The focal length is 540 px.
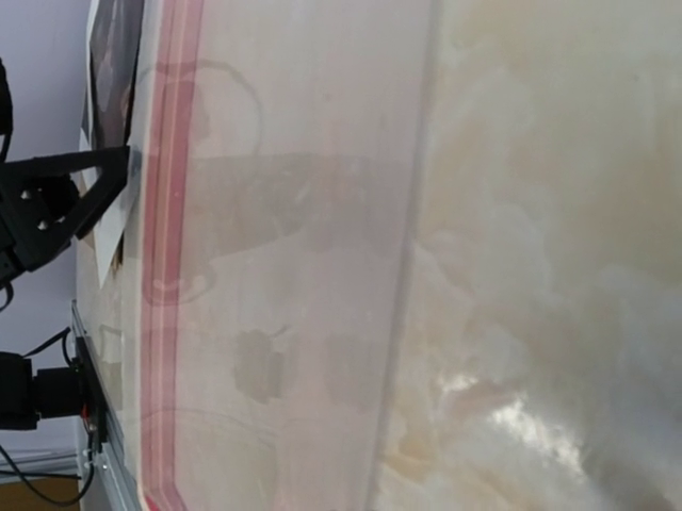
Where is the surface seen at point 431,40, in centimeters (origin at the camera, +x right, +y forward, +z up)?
(2.3, 12.8, 5.3)

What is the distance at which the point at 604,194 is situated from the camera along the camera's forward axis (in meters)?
0.09

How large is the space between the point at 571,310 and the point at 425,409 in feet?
0.16

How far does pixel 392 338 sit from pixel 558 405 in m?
0.05

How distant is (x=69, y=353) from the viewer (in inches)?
30.86

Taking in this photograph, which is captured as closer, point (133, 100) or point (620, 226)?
point (620, 226)

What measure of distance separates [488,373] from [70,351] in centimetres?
81.2

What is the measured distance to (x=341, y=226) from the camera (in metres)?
0.16

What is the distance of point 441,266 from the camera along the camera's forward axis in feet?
0.42

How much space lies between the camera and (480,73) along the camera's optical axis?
4.52 inches

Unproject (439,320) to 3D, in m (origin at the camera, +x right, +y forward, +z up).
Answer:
(0.025, 0.128, -0.016)

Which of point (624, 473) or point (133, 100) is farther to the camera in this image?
point (133, 100)

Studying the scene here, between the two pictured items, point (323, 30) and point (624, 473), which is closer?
point (624, 473)

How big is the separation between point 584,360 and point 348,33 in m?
0.11

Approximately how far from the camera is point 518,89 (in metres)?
0.11

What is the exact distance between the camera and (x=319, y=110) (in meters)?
0.17

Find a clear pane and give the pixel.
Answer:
(410, 267)

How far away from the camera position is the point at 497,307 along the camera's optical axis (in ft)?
0.37
